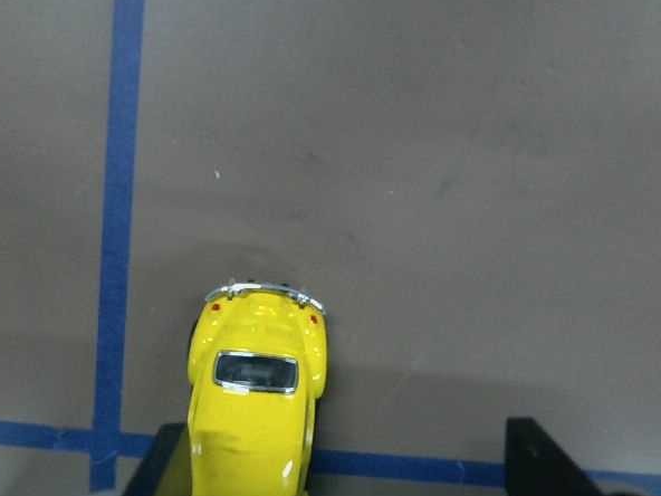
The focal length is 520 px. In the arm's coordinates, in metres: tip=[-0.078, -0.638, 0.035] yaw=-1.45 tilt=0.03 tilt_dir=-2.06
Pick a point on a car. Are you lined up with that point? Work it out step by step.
Car: at (257, 345)
Going straight down, the gripper lands at: (336, 392)
Gap right in the picture ≈ -0.027 m
Gap up in the picture ≈ 0.026 m
Picture right, in the arm's axes = (cos(yaw), sin(yaw)) = (cos(-1.45), sin(-1.45)) = (0.121, -0.993)
Picture up, in the arm's axes = (-sin(yaw), cos(yaw)) = (0.993, 0.121)
Move = gap right × picture right + gap up × picture up = -0.027 × (0.121, -0.993) + 0.026 × (0.993, 0.121) = (0.023, 0.030) m
Goal = tip + move = (-0.078, -0.638) + (0.023, 0.030) = (-0.055, -0.608) m
Length of the move = √(0.023² + 0.030²) = 0.038 m
Lined up (within 0.02 m)? 0.038 ≥ 0.02, so no
